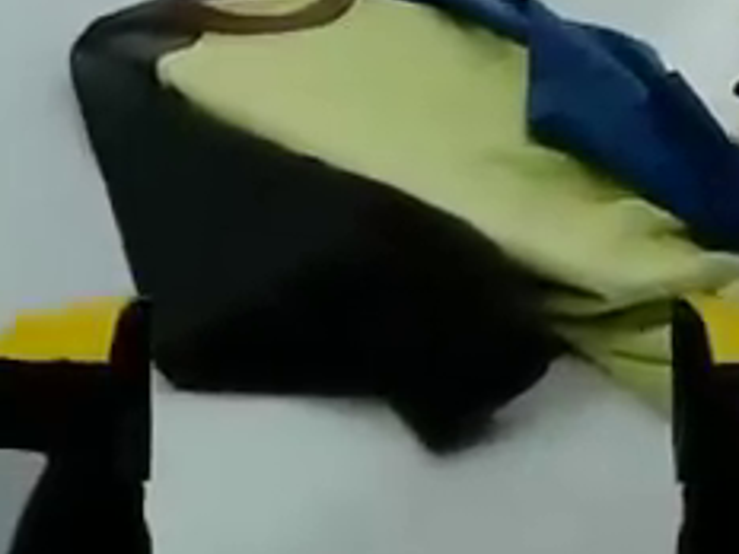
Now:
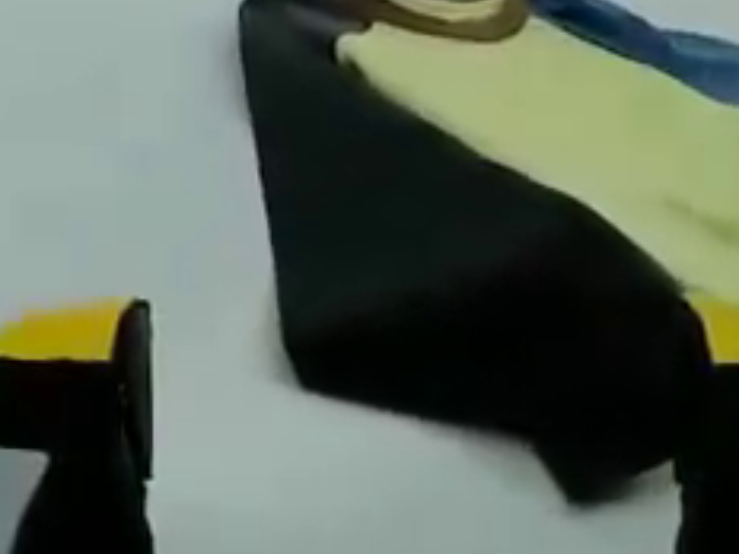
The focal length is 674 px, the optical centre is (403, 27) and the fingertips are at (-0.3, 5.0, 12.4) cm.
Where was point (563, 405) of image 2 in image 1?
[411, 364]
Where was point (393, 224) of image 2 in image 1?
[221, 229]
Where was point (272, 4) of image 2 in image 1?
[100, 41]
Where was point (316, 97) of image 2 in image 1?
[147, 119]
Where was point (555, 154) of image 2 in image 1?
[372, 135]
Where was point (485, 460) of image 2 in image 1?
[349, 425]
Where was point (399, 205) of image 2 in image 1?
[225, 210]
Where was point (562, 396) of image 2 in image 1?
[408, 356]
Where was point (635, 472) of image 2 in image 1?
[487, 416]
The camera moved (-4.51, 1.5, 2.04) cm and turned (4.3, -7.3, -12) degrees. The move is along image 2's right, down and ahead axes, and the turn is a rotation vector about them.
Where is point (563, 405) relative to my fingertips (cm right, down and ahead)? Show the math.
Same point in image 1: (411, 364)
Lens distortion: too large to triangulate
Depth ≈ 16.6 cm
Right of the camera ≈ 4.6 cm
Down from the camera ≈ 10.8 cm
Offset = (right, down, depth) - fingertips = (4.6, 10.8, 16.6) - (-0.3, 5.0, 12.4) = (4.9, 5.8, 4.2) cm
Would closing now pinch that exact spot? no
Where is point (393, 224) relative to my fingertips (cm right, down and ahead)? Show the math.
Same point in image 1: (221, 229)
Lens distortion: too large to triangulate
Depth ≈ 20.9 cm
Right of the camera ≈ -0.3 cm
Down from the camera ≈ 6.3 cm
Offset = (right, down, depth) - fingertips = (-0.3, 6.3, 20.9) - (-0.3, 5.0, 12.4) = (0.0, 1.3, 8.5) cm
Would closing now pinch that exact spot? no
